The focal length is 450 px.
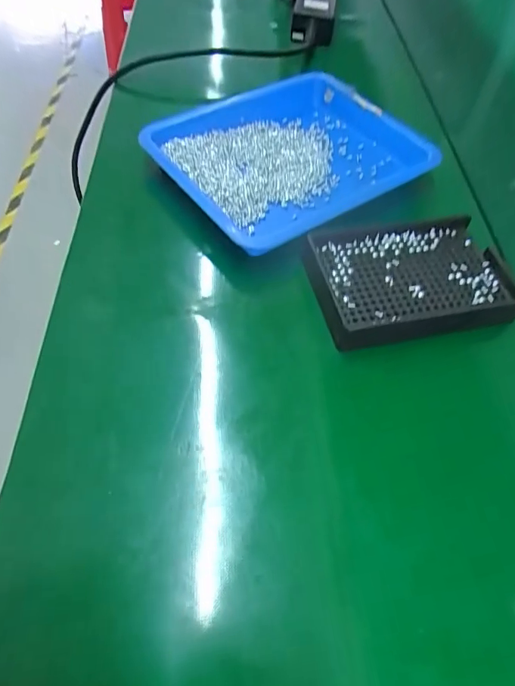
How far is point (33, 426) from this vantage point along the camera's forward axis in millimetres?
257

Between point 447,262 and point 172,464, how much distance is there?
0.25 meters

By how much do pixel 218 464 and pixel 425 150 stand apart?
1.083 ft

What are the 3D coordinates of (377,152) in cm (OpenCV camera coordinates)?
(11.6, -18.3, 43.2)

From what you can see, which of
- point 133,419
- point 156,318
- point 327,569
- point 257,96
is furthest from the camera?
point 257,96

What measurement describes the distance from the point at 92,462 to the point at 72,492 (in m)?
0.02

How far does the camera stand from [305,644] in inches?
8.36

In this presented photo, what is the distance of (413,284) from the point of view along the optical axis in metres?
0.32

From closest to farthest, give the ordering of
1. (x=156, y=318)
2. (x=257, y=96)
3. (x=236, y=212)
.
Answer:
(x=156, y=318) → (x=236, y=212) → (x=257, y=96)

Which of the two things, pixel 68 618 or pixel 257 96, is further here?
pixel 257 96

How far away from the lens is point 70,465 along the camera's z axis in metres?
0.25

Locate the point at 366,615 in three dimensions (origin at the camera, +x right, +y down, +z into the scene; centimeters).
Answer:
(5.3, 13.4, 21.9)

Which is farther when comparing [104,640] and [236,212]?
[236,212]

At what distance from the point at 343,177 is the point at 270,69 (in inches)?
8.14

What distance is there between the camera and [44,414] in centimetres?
26.0

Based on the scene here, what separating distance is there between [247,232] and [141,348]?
0.13 meters

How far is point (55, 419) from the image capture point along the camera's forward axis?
0.850 ft

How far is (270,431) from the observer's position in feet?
0.89

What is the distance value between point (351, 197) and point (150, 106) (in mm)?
299

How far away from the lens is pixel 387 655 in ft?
0.69

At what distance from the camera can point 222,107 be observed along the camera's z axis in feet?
1.39

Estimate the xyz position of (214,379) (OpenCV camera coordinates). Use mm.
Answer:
(-27, 23, 282)

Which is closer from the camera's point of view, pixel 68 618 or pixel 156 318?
pixel 68 618
